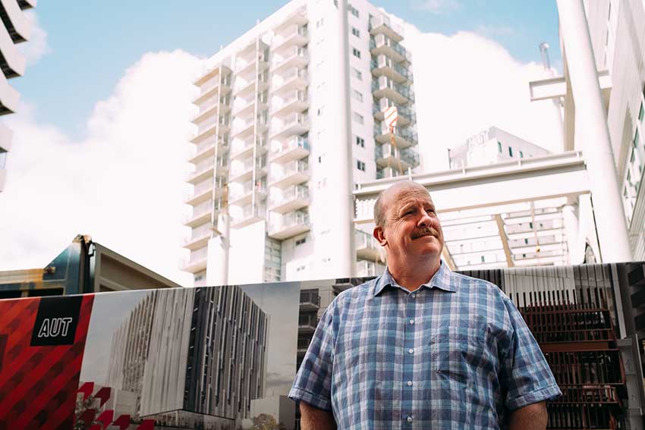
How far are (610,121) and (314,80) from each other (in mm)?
40777

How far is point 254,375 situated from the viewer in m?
5.27

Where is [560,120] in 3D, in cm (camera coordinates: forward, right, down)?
(3038, 1221, -483)

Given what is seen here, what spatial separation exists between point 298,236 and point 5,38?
28538mm

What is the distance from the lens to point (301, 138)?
56.8 metres

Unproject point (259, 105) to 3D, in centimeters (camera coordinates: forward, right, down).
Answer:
(6184, -662, -1150)

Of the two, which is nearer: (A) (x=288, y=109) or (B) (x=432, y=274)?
(B) (x=432, y=274)

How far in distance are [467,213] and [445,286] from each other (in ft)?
81.5

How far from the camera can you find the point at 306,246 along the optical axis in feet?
176

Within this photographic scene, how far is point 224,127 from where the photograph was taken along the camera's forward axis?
65.8 metres

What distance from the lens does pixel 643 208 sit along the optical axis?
52.0 ft

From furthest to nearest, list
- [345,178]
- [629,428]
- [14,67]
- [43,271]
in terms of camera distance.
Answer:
[14,67] > [345,178] > [43,271] > [629,428]

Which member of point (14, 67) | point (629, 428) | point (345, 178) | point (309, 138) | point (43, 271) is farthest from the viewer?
point (309, 138)

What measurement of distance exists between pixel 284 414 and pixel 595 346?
8.43 feet

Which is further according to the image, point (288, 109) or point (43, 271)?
point (288, 109)

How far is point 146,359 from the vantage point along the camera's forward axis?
18.7 feet

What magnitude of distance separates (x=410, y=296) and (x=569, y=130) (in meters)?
25.8

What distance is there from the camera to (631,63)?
48.7 feet

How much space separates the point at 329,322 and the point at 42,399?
4.67 m

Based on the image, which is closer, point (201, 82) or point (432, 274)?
point (432, 274)

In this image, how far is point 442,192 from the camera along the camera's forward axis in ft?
52.7

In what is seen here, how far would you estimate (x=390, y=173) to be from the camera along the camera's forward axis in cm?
5675

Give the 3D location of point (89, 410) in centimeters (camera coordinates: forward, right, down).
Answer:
(571, -224, 189)
